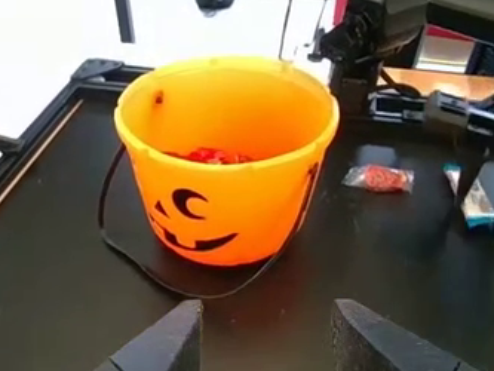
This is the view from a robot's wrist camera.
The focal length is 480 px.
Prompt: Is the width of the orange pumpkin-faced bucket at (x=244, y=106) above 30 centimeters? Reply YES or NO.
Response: NO

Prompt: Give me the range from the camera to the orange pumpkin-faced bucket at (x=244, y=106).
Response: 46.2 centimeters

